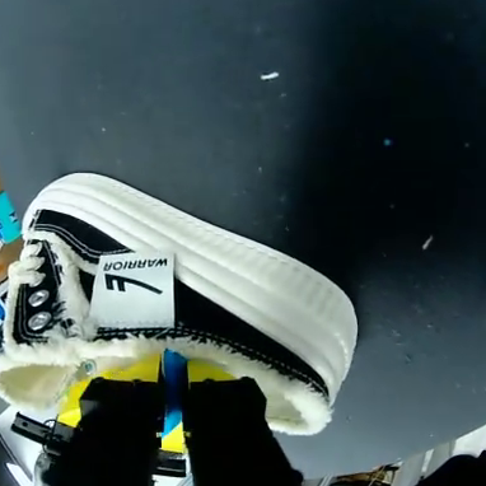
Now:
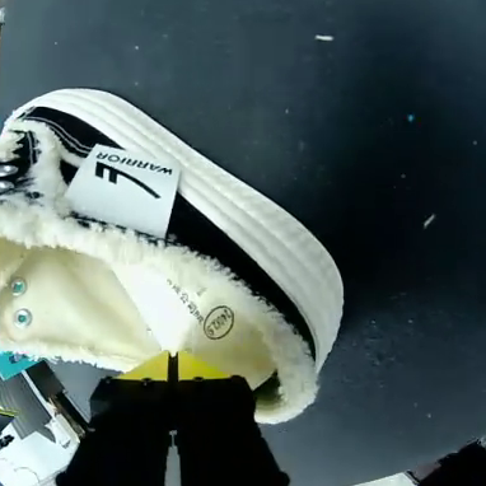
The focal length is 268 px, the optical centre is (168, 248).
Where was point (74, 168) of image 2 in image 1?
[91, 278]
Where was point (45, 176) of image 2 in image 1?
[71, 298]
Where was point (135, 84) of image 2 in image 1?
[118, 160]
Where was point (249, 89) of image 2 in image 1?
[218, 147]
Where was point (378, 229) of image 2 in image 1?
[379, 249]
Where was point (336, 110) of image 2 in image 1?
[306, 145]
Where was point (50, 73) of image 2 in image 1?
[41, 156]
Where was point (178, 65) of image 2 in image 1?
[146, 136]
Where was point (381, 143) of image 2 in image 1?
[361, 167]
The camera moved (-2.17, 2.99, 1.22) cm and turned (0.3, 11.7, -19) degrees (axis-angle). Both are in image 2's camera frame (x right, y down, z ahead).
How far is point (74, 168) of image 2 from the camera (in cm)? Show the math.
In image 1: (91, 278)
Lens distortion: too large to triangulate
Depth ≈ 9.7 cm
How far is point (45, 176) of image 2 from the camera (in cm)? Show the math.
In image 1: (71, 298)
Lens distortion: too large to triangulate
Depth ≈ 8.9 cm
